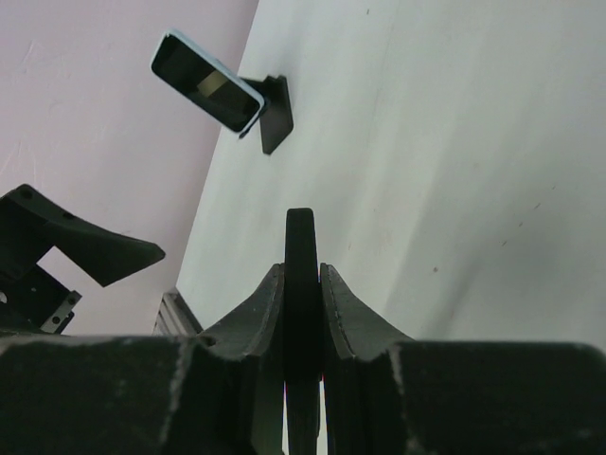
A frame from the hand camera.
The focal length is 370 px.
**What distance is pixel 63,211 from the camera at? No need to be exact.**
~29 centimetres.

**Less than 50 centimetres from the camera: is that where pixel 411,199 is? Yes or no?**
Yes.

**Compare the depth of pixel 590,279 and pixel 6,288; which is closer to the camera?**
Pixel 590,279.

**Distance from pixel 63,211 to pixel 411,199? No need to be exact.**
~29 centimetres.

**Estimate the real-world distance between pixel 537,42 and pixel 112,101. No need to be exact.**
~68 centimetres.

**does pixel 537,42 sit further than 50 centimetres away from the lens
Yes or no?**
No.

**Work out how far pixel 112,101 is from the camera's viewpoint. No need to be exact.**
~68 centimetres.

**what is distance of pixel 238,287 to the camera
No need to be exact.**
~56 centimetres.

